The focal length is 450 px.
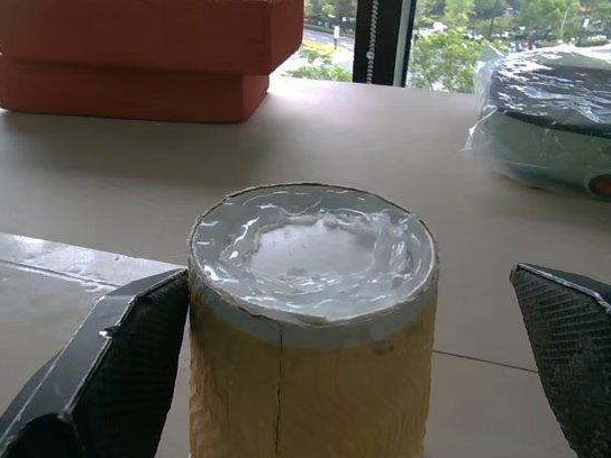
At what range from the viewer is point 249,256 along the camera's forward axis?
0.300 ft

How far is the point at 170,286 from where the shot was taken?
0.293ft

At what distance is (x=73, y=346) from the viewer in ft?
0.215

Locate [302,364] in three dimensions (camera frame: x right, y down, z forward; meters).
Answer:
(0.000, 0.024, 0.078)

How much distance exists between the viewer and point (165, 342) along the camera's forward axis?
8.4 cm

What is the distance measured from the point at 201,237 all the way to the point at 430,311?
2.01 inches

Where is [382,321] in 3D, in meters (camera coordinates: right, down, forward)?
(0.013, 0.016, 0.077)

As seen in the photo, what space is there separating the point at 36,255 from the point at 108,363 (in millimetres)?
188

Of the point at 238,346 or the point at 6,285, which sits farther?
the point at 6,285

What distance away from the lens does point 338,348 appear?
0.252 ft

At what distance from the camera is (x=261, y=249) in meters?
0.094

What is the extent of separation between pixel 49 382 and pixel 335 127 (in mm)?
370

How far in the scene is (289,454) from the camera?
3.30 inches

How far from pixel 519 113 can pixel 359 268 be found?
25.2 cm

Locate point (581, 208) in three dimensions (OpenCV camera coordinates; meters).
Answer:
(0.177, -0.013, 0.284)

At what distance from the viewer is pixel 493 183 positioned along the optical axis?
313mm

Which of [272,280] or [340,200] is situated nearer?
[272,280]

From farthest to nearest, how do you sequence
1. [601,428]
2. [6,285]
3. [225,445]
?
[6,285]
[225,445]
[601,428]

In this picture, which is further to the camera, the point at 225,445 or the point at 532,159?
the point at 532,159

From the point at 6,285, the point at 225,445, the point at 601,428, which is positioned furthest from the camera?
the point at 6,285

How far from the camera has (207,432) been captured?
0.306ft

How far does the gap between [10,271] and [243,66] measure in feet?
0.765
